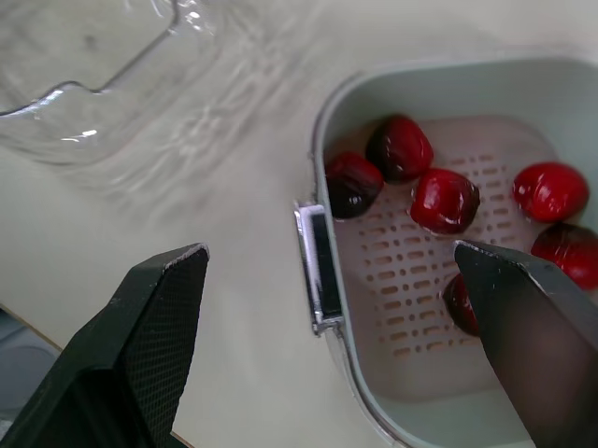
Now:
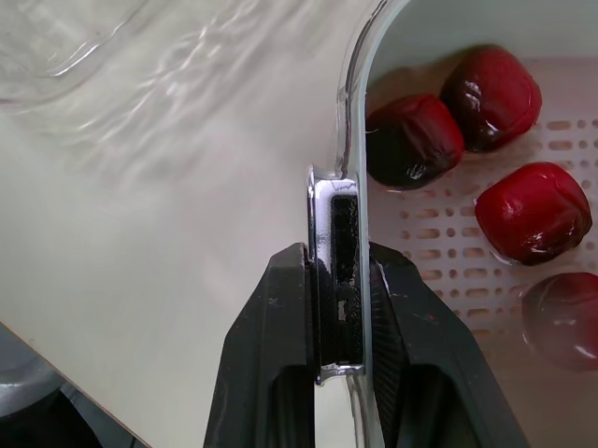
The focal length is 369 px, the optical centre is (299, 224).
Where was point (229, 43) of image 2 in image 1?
[226, 116]
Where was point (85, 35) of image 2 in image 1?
[122, 115]
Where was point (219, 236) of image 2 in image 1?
[225, 257]
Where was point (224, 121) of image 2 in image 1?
[225, 171]
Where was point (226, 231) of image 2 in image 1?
[230, 252]
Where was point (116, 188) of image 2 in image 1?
[143, 225]
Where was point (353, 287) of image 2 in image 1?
[327, 261]
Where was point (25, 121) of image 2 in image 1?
[72, 179]
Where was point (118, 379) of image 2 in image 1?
hidden
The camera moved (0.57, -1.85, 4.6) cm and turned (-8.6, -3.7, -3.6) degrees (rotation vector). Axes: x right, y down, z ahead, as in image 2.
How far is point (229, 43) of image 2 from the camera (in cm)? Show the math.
In image 1: (226, 116)
Lens distortion: small
Corrected for the turn = (226, 116) rotated by (8.6, 3.7, 3.6) degrees = (256, 50)
Disparity in x = 256 - 229 = 27 px
Pixels from centre = 256 - 299 = -43 px
Depth = (focal length * move right - pixels from centre * move ahead) / disparity = (369 * 0.57 - (-43) * 4.6) / 27 = (210.33 - (-197.8)) / 27 = 408.13 / 27 = 15.1 cm
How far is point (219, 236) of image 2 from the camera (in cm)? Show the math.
In image 1: (225, 257)
Lens distortion: small
Corrected for the turn = (225, 257) rotated by (8.6, 3.7, 3.6) degrees = (249, 198)
Disparity in y = 198 - 236 = -38 px
Pixels from centre = 198 - 224 = -26 px
Depth = (focal length * move down - pixels from centre * move ahead) / disparity = (369 * (-1.85) - (-26) * 4.6) / (-38) = (-682.65 - (-119.6)) / (-38) = -563.05 / (-38) = 14.8 cm
